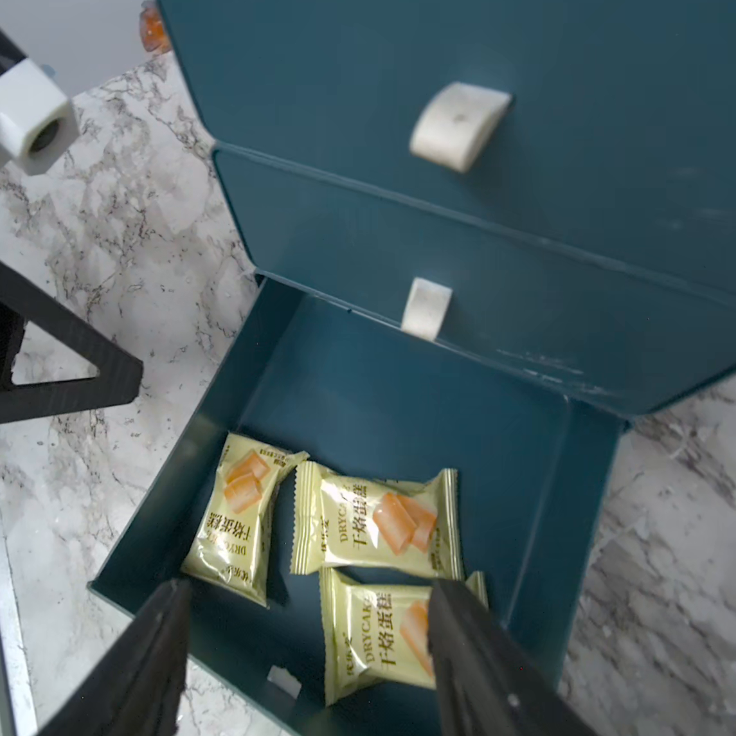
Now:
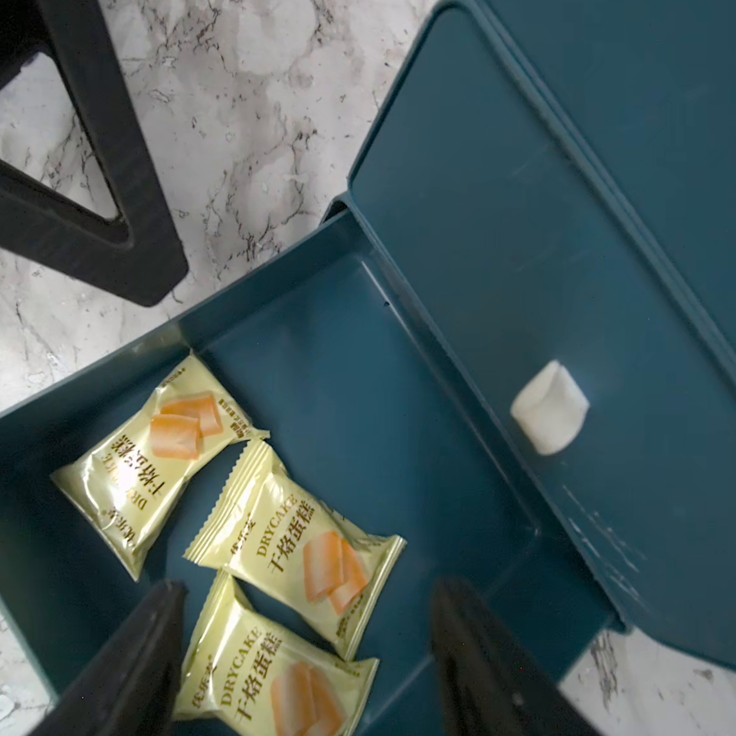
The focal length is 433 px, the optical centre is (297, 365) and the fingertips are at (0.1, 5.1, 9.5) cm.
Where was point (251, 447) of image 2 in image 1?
[301, 470]
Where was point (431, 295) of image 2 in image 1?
[343, 291]
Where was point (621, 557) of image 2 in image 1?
[568, 371]
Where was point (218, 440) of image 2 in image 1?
[270, 477]
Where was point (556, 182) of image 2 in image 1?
[323, 193]
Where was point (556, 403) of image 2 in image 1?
[420, 303]
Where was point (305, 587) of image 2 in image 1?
[389, 546]
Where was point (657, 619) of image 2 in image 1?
[629, 397]
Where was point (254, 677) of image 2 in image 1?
[383, 632]
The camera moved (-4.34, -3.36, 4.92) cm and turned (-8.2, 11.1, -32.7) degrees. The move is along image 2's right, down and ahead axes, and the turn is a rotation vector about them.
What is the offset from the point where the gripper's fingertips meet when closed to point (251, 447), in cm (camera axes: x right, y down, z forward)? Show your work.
Match in image 1: (301, 470)
Lens distortion: small
With the camera's turn undone = (301, 470) rotated by (8.2, -11.1, 32.7) degrees = (180, 373)
Shift in y = 373 - 447 = -74 px
Pixels from centre = 373 - 365 = 8 px
Depth = (focal length × move down - pixels from centre × move ahead) / shift = (433 × (-3.36) - 8 × 4.92) / (-74) = (-1454.88 - 39.36) / (-74) = -1494.24 / (-74) = 20.2 cm
Right of the camera ≈ -2.1 cm
Down from the camera ≈ 3.6 cm
Offset = (right, down, depth) - fingertips = (-2.1, 3.6, 20.2) - (0.1, 5.1, 9.5) = (-2.2, -1.5, 10.7) cm
Between the fingers? no
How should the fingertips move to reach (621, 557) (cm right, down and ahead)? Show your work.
Match in image 1: (568, 371)
Lens distortion: small
With the camera's turn undone = (568, 371) rotated by (8.2, -11.1, 32.7) degrees = (440, 424)
Shift in x = 440 - 621 = -181 px
Pixels from centre = 440 - 297 = 143 px
Depth = (focal length × move right - pixels from centre × move ahead) / shift = (433 × (-4.34) - 143 × 4.92) / (-181) = (-1879.22 - 703.56) / (-181) = -2582.78 / (-181) = 14.3 cm
Right of the camera ≈ 10.7 cm
Down from the camera ≈ 5.9 cm
Offset = (right, down, depth) - fingertips = (10.7, 5.9, 14.3) - (0.1, 5.1, 9.5) = (10.6, 0.8, 4.8) cm
Between the fingers? no
